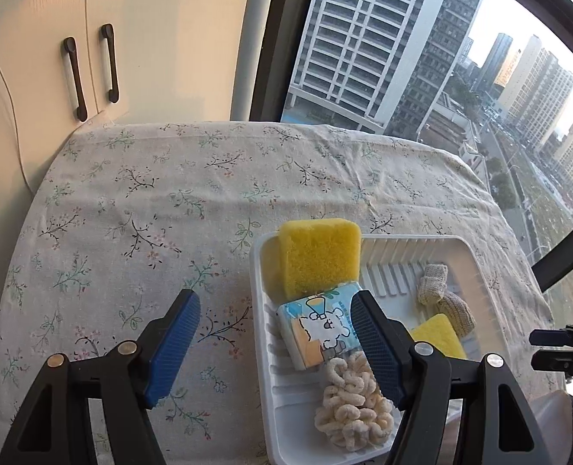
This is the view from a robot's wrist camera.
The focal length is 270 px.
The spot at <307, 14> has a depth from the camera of fifty-three centimetres.
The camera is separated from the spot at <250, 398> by seventeen centimetres.
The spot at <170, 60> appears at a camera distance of thirty-seven centimetres.
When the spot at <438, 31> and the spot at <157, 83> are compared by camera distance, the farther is the spot at <438, 31>.
